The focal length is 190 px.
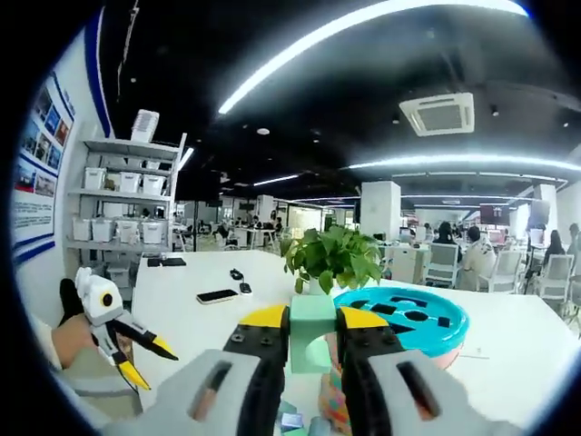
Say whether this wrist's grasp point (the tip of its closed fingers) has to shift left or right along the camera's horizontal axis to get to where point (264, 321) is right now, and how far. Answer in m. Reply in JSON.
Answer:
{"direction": "left", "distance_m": 0.031}

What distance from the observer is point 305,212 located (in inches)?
222.29

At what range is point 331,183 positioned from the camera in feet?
17.780

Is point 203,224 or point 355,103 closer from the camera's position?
point 355,103

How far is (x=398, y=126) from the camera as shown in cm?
246.2

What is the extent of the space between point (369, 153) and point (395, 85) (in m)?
1.974

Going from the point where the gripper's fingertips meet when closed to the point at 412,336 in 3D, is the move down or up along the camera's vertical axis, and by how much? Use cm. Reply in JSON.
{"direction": "down", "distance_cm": 6.4}

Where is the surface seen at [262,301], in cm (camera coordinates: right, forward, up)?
(-16.8, 67.8, -30.2)

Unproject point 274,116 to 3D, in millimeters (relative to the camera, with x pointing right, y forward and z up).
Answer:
(-502, 2659, 1668)

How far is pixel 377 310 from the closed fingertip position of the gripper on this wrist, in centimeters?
15.8

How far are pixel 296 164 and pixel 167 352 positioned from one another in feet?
15.358

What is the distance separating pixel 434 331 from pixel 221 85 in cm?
285.7

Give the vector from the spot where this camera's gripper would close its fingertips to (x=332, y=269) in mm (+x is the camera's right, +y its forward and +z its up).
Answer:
(70, 449, -90)

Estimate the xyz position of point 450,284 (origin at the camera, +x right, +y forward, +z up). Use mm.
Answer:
(1975, 1965, -854)

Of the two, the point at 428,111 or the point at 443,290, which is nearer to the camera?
the point at 443,290

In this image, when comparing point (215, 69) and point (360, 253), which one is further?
point (215, 69)

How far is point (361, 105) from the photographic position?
2.174 meters

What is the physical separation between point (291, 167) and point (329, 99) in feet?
8.896

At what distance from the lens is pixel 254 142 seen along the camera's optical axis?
11.532 feet

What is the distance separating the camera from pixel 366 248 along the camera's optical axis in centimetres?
61.2

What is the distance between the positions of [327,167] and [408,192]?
2.718m

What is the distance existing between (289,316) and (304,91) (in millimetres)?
2595

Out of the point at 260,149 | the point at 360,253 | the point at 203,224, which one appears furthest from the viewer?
the point at 203,224

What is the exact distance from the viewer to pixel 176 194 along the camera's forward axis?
1.871 meters

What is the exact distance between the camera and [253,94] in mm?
2117

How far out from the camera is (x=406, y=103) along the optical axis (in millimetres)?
1618

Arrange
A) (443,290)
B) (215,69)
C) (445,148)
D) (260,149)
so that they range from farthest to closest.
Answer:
(260,149)
(445,148)
(215,69)
(443,290)
